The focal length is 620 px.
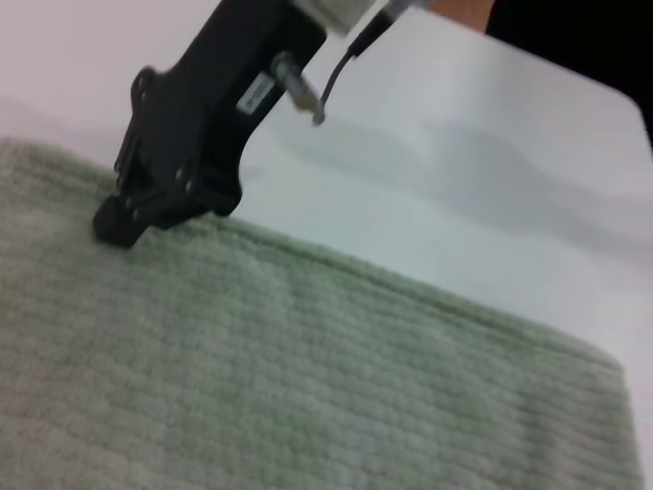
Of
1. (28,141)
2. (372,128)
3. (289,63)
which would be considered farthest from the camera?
(372,128)

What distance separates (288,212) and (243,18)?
126 millimetres

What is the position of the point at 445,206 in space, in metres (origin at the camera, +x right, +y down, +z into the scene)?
(0.078, -0.025, 0.388)

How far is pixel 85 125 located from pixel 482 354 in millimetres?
246

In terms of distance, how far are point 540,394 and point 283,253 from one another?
142mm

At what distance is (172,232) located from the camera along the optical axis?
309mm

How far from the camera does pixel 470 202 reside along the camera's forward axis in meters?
0.398

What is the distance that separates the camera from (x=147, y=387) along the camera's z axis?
25.1 centimetres

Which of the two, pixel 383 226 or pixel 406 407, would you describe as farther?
pixel 383 226

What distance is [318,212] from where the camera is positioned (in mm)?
352

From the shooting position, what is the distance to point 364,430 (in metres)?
0.263

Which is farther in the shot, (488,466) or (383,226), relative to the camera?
(383,226)

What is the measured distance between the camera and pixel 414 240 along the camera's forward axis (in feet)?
1.177

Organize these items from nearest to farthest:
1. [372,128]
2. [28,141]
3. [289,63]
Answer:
1. [289,63]
2. [28,141]
3. [372,128]

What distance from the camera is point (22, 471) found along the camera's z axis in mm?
218

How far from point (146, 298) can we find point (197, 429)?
0.066 meters

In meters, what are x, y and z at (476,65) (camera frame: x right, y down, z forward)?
(0.134, -0.155, 0.534)

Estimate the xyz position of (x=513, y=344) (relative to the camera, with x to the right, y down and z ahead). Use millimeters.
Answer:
(97, 49, 314)

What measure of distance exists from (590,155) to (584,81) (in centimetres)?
12.8

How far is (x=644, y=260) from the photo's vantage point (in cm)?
40.4

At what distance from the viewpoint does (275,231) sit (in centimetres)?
32.3

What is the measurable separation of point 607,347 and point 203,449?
226 millimetres

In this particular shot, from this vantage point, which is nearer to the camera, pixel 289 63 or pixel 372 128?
pixel 289 63
